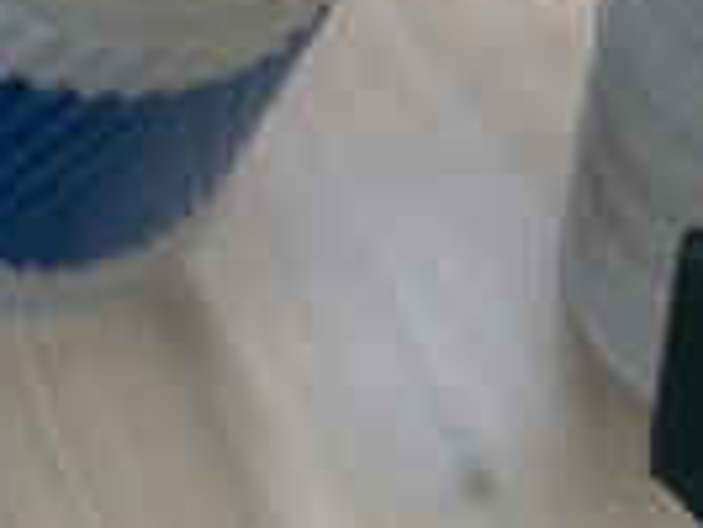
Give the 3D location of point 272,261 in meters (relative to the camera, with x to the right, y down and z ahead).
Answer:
(-0.017, -0.001, 0.231)

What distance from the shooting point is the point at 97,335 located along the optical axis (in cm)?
22.3

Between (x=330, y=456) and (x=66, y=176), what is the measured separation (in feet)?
0.342

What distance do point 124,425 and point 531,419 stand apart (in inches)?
2.85

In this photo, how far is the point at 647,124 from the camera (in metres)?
0.168

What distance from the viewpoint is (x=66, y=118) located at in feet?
0.351

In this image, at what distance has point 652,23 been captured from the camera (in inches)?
6.11

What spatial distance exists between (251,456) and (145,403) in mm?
23

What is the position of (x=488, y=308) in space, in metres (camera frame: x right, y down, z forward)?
(0.024, 0.008, 0.223)

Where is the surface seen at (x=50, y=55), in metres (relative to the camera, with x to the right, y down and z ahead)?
(-0.027, -0.018, 0.098)

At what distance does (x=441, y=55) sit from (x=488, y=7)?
0.017 meters

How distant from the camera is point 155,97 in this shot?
10.7cm

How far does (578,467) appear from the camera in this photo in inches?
8.10

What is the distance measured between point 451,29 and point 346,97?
2.9 centimetres

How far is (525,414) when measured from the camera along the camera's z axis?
212mm

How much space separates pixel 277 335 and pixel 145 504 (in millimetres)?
41

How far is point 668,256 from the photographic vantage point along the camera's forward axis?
0.590ft

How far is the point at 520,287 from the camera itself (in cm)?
22.5
